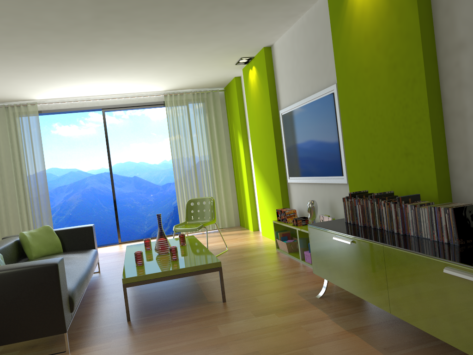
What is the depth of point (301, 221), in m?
4.63
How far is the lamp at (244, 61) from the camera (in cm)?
593.0
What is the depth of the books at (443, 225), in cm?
226.3
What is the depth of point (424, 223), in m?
2.31
